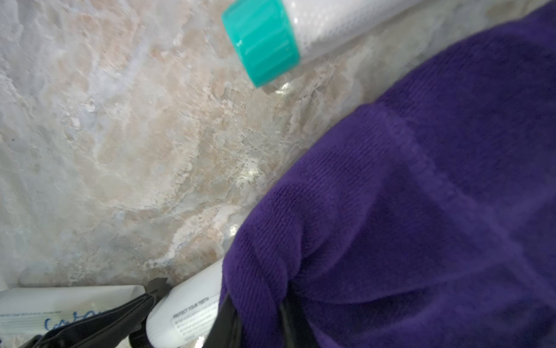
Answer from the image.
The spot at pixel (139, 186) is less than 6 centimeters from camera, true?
No

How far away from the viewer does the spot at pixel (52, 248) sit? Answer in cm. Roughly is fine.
Roughly 15 centimeters

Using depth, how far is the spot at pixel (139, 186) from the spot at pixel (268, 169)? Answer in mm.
Roughly 87 millimeters

